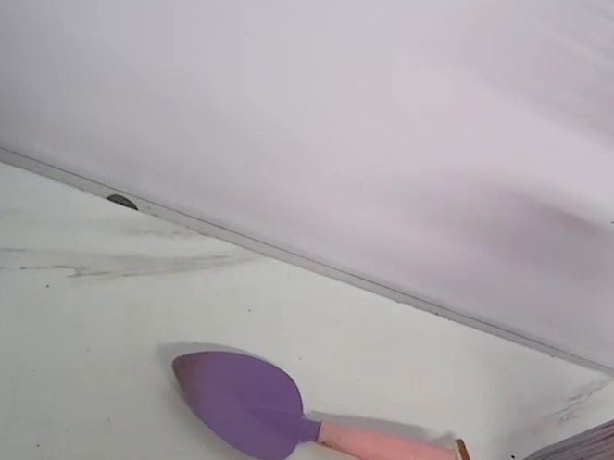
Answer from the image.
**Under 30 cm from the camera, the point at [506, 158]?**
nope

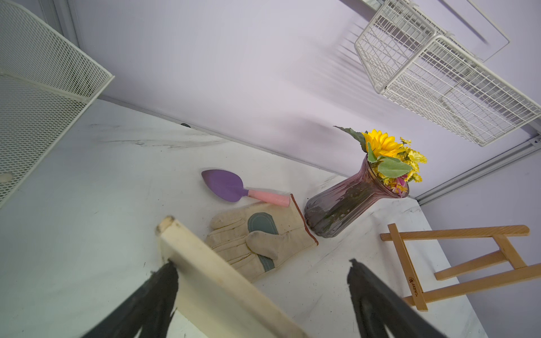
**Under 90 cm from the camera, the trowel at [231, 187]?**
yep

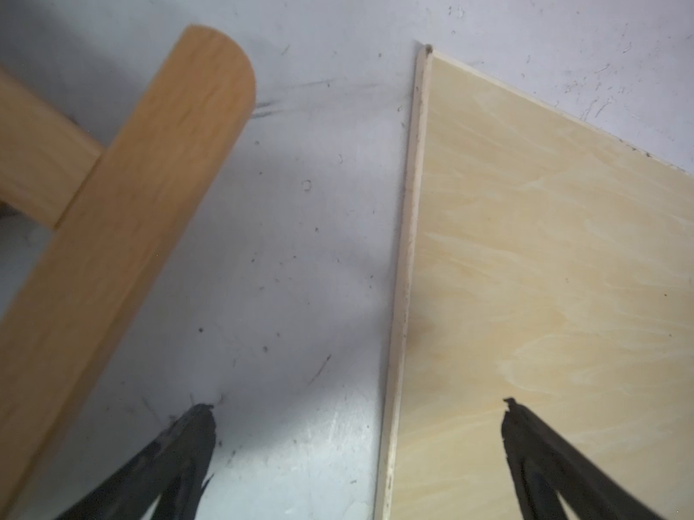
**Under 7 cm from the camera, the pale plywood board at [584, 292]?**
nope

